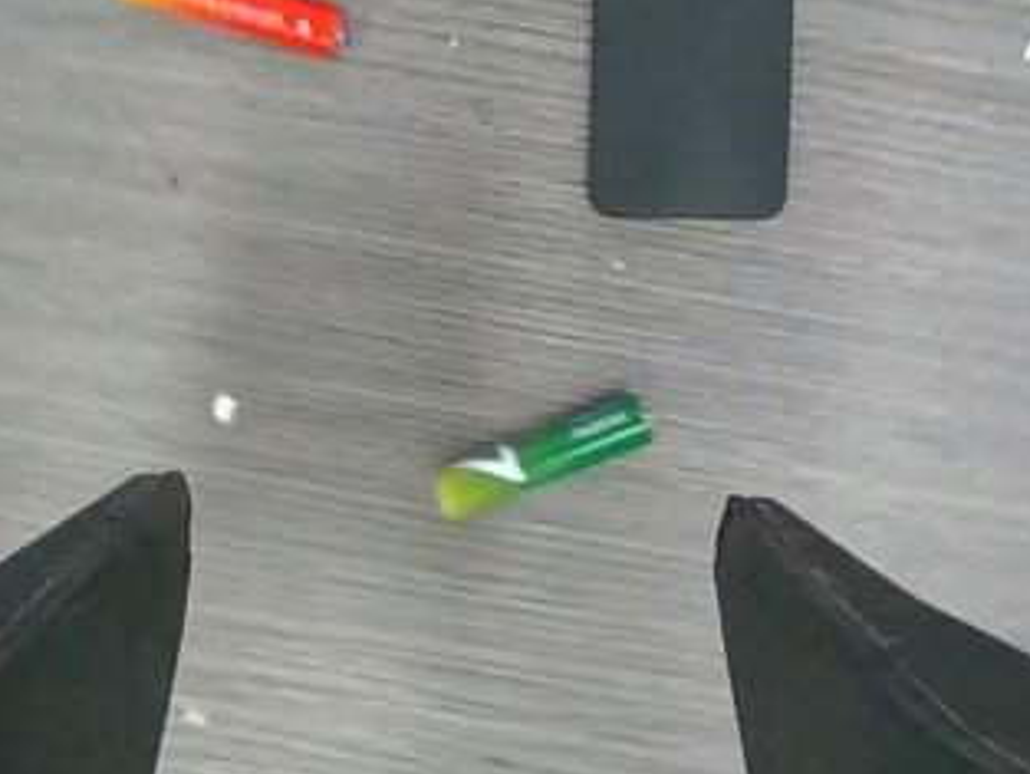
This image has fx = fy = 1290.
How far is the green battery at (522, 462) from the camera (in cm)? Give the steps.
Physical size ~ 4.4 cm
Endpoints: (435, 499), (648, 410)
Size in the image = sqrt((648 - 435)**2 + (499 - 410)**2) = 231 px
Depth = focal length * physical size / size in the image = 1290 * 4.4 / 231 = 24.6 cm
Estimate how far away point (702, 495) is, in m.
0.25
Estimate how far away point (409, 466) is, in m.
0.25
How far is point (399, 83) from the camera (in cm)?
24.8
